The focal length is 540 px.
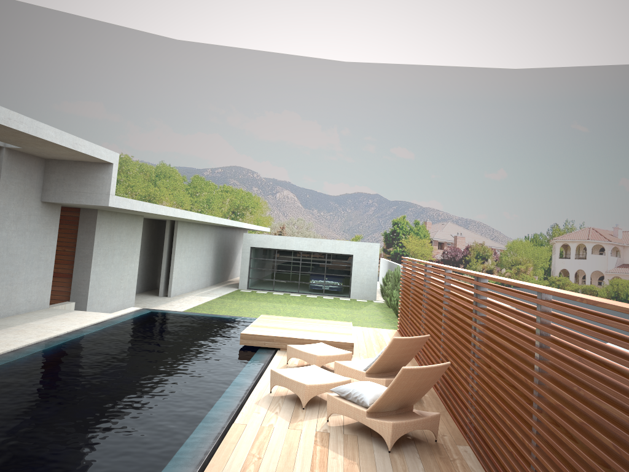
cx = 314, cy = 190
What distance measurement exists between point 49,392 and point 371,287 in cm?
2127

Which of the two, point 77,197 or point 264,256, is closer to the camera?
point 77,197

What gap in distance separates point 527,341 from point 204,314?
1011cm

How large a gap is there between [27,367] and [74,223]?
7.95 m

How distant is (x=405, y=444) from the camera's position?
5434 mm

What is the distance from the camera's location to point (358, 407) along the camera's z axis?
5.60 m

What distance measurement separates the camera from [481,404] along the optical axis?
5.16 m

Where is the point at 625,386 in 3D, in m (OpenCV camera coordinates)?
(1.64, 1.03, 2.86)

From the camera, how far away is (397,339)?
685 cm

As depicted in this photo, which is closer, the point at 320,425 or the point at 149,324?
the point at 320,425

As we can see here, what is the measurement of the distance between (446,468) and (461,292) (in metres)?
2.07

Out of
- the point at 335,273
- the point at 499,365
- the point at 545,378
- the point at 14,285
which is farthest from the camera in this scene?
the point at 335,273

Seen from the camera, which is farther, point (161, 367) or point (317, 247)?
point (317, 247)

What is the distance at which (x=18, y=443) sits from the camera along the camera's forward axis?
4.75 m

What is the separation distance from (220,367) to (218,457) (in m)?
3.29

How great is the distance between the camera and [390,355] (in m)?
7.01

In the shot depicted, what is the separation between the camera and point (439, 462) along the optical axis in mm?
5032

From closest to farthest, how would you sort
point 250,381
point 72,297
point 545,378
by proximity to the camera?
point 545,378 → point 250,381 → point 72,297

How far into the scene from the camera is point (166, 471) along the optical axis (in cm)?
442

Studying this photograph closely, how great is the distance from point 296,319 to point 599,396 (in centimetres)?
906

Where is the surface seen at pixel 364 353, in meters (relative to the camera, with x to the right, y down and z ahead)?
(0.90, 2.95, 9.81)

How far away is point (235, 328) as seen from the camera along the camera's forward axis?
11449 mm

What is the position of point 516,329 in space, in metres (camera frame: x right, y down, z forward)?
(1.61, 1.10, 4.31)
